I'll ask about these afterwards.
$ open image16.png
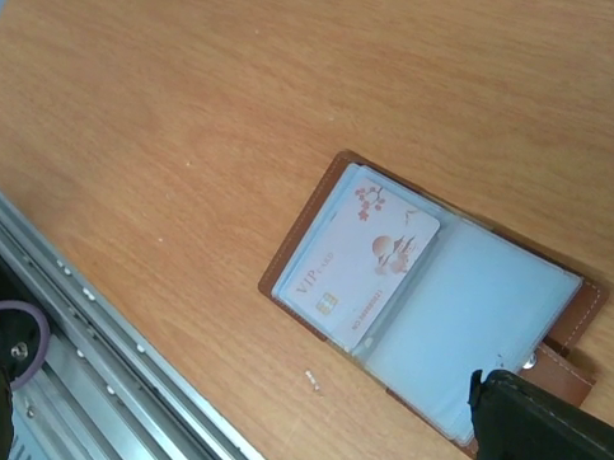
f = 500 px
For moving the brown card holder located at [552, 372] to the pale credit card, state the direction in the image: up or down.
up
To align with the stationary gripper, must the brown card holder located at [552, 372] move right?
no
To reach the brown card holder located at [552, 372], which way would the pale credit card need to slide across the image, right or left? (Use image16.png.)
right
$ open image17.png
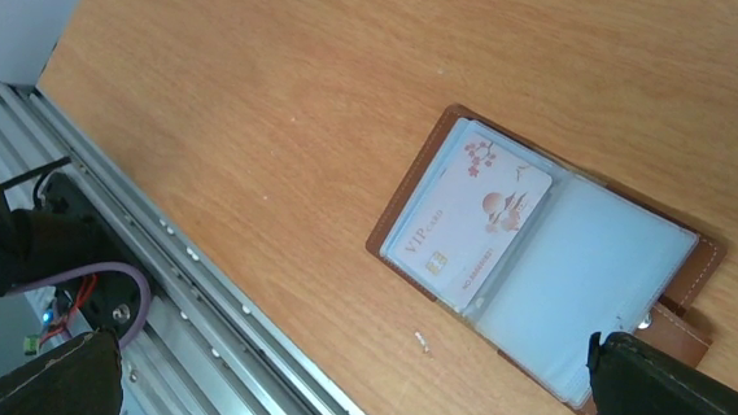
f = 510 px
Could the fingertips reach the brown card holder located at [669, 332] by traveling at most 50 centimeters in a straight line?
yes
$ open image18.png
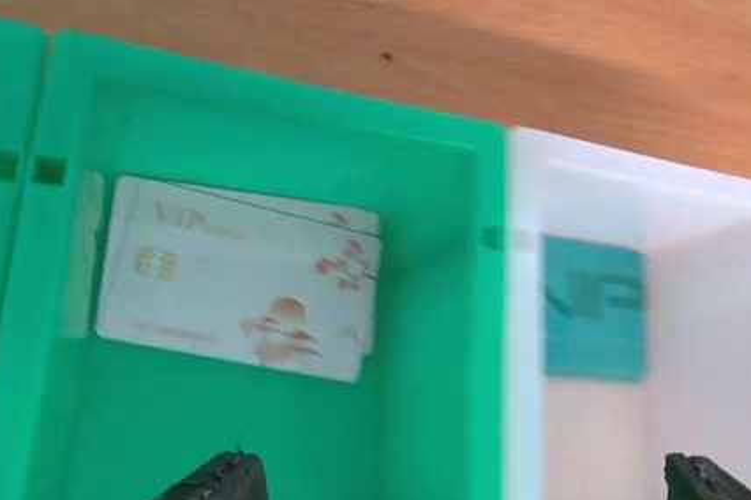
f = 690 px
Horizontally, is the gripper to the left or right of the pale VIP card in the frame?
right
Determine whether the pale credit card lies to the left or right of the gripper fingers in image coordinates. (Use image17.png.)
right
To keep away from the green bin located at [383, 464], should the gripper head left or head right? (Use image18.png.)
right
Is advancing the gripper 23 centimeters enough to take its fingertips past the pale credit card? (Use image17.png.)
yes
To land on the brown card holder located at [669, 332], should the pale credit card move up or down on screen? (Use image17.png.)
down
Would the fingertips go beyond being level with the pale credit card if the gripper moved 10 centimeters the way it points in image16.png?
no
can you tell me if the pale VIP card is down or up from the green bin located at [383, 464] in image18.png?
up
